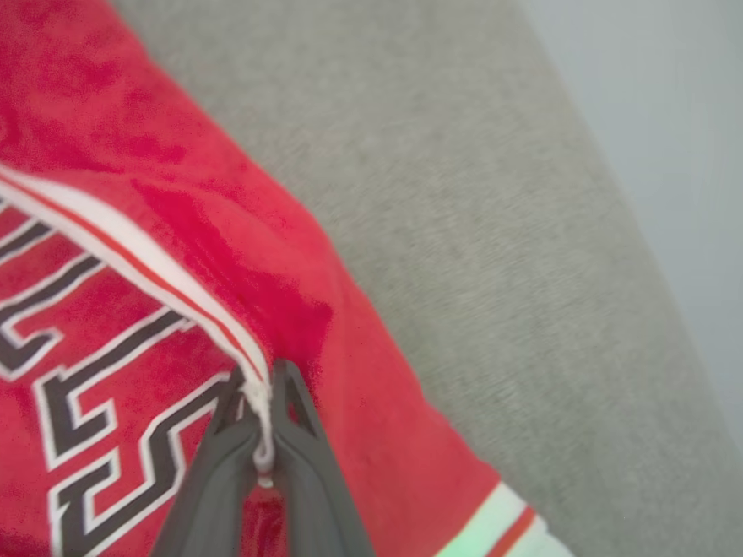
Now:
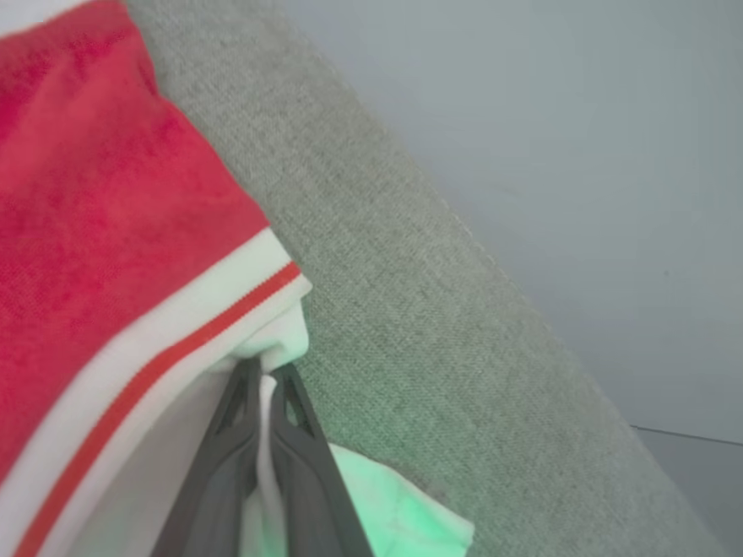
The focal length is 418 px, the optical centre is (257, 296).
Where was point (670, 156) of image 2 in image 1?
out of view
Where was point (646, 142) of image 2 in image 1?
out of view
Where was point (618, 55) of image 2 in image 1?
out of view
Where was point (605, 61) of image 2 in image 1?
out of view
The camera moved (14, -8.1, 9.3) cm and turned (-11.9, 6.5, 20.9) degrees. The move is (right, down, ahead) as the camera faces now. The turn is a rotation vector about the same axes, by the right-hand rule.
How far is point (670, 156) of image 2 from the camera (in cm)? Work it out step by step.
Same point in image 1: out of view, so can't triangulate
Depth by eye ≈ 15.2 cm
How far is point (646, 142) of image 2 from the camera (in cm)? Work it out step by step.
Same point in image 1: out of view, so can't triangulate
Depth by eye ≈ 15.4 cm
